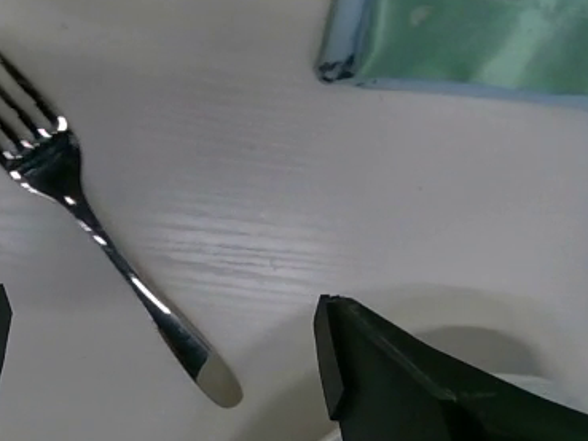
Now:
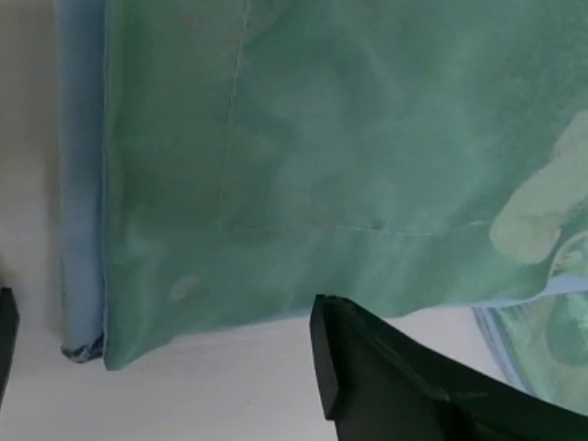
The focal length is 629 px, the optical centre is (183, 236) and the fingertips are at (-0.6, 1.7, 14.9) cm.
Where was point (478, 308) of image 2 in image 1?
out of view
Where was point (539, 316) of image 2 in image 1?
out of view
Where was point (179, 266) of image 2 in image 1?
[418, 0]
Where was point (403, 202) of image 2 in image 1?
out of view
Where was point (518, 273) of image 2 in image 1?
out of view
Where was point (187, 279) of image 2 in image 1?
[421, 10]
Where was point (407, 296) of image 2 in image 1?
[562, 76]
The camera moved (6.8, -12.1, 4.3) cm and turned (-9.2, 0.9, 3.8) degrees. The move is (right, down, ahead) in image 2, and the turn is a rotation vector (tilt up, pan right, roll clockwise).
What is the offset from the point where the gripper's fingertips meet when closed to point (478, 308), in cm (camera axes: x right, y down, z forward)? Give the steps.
Same point in image 1: out of view, so can't triangulate
Depth: about 19.5 cm
Right of the camera: about 9.3 cm
Down from the camera: about 2.2 cm
Offset = (right, down, depth) - fingertips = (9.3, 2.2, 19.5) - (-0.6, 1.7, 14.9) = (9.9, 0.5, 4.6) cm
Between the fingers? no
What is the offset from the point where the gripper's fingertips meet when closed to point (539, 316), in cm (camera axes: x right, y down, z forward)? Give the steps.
Same point in image 1: out of view, so can't triangulate
Depth: about 20.9 cm
Right of the camera: about 12.0 cm
Down from the camera: about 2.7 cm
Offset = (right, down, depth) - fingertips = (12.0, 2.7, 20.9) - (-0.6, 1.7, 14.9) = (12.6, 1.0, 6.0) cm
Between the fingers? no
